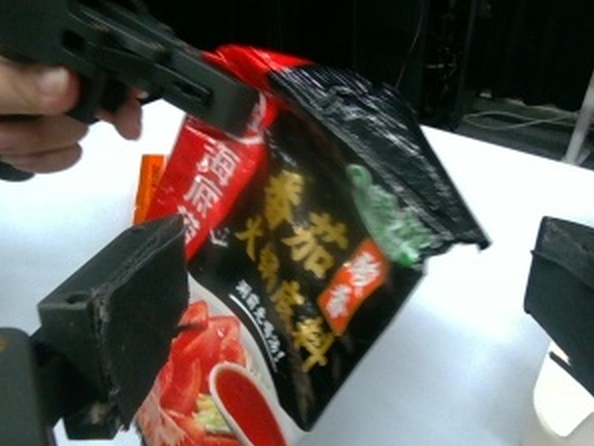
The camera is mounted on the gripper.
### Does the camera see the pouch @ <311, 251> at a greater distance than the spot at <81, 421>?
Yes

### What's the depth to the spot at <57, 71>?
The camera sees the spot at <57, 71> at a depth of 18.5 centimetres.

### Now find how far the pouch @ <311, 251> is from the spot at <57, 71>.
The estimated distance from the pouch @ <311, 251> to the spot at <57, 71> is 13.1 centimetres.

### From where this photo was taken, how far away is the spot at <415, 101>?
The spot at <415, 101> lies at roughly 168.9 centimetres from the camera.

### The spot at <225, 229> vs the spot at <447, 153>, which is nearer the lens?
Comparing the spot at <225, 229> with the spot at <447, 153>, the nearer to the camera is the spot at <225, 229>.

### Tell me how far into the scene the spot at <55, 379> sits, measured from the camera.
The picture puts the spot at <55, 379> at a depth of 6.5 centimetres.

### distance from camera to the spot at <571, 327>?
The distance between the lens and the spot at <571, 327> is 8.0 centimetres.

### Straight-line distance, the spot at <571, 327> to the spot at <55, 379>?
The straight-line distance between the spot at <571, 327> and the spot at <55, 379> is 8.9 centimetres.

